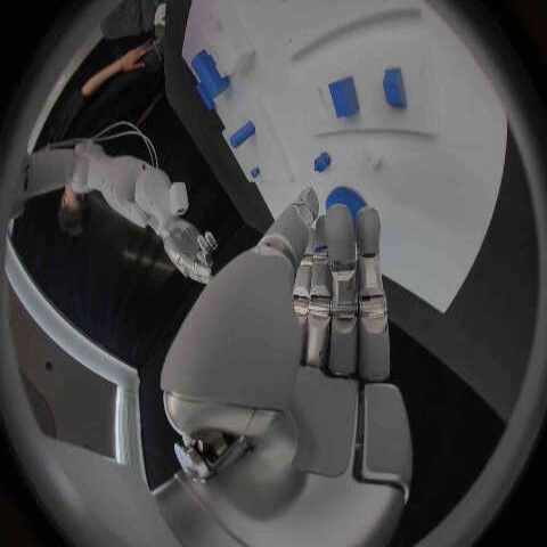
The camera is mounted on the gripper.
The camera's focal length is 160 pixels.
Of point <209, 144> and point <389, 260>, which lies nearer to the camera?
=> Point <389, 260>.
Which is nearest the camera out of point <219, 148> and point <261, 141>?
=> Point <261, 141>.
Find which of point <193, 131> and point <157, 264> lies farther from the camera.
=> Point <157, 264>.
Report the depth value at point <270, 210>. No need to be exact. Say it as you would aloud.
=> Thirty-eight centimetres.
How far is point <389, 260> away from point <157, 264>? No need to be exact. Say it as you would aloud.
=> One hundred thirty-one centimetres.
